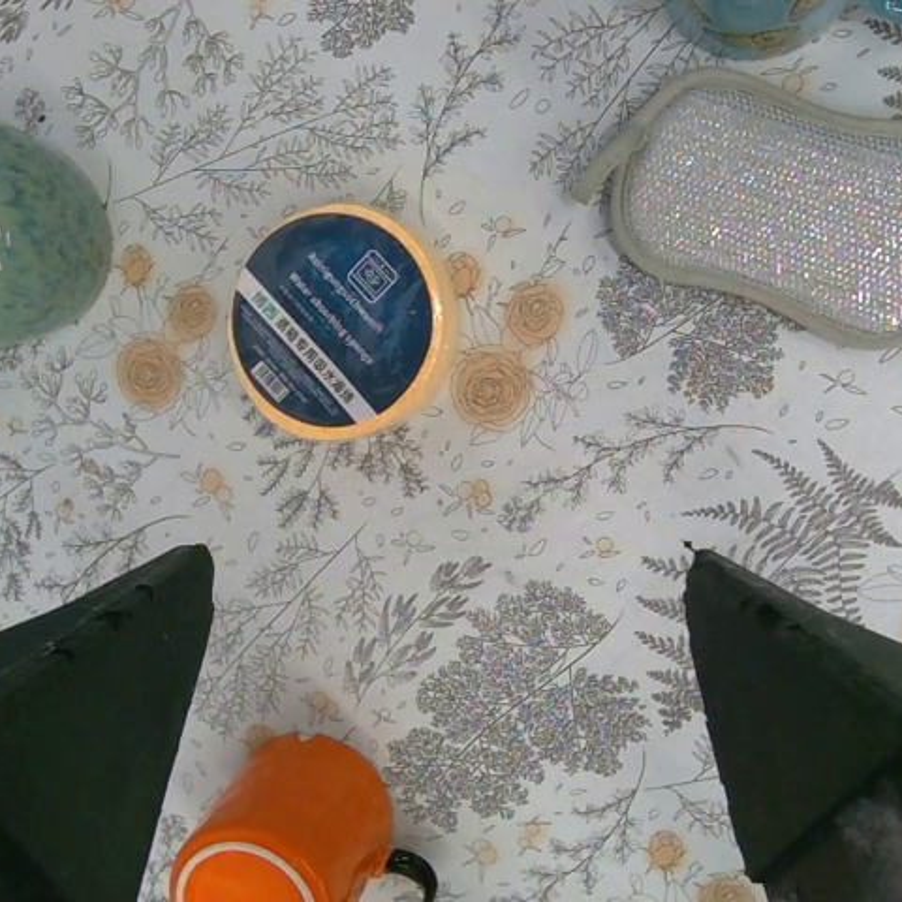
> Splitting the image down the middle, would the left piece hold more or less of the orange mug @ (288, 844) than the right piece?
More.
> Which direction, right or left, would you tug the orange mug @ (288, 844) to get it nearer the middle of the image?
Right.
